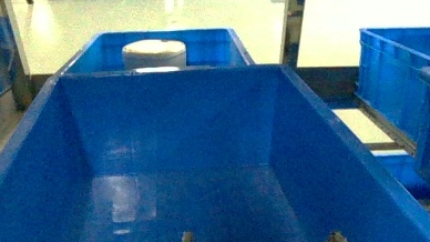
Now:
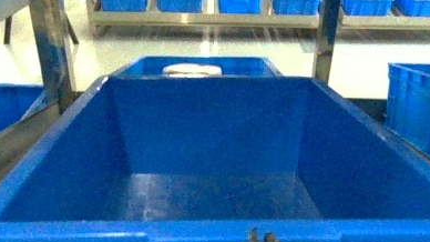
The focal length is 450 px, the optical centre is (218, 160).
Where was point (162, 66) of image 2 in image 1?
[121, 44]
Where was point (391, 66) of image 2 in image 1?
[363, 32]
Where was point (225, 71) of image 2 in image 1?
[189, 47]
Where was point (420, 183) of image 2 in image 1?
[401, 220]
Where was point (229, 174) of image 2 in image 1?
[199, 170]
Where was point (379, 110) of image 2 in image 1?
[352, 78]
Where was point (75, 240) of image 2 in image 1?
out of view
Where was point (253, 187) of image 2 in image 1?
[224, 184]
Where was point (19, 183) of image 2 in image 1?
out of view
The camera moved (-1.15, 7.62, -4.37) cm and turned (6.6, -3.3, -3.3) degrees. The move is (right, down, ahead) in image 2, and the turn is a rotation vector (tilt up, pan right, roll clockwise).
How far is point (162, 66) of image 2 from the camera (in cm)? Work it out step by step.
In image 1: (121, 44)
Lens distortion: small
Corrected for the turn = (121, 44) rotated by (-6.6, 3.3, 3.3) degrees = (155, 94)
Shift in y = 94 - 66 = 28 px
Pixels from centre = 94 - 160 = -66 px
Depth = (focal length * move down - pixels from centre * move ahead) / shift = (450 * 7.62 - (-66) * (-4.37)) / 28 = (3429 - 288.42) / 28 = 3140.58 / 28 = 112.2 cm
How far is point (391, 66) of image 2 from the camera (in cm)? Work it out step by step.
In image 1: (363, 32)
Lens distortion: small
Corrected for the turn = (363, 32) rotated by (-6.6, 3.3, 3.3) degrees = (394, 94)
Shift in y = 94 - 66 = 28 px
Pixels from centre = 94 - 160 = -66 px
Depth = (focal length * move down - pixels from centre * move ahead) / shift = (450 * 7.62 - (-66) * (-4.37)) / 28 = (3429 - 288.42) / 28 = 3140.58 / 28 = 112.2 cm
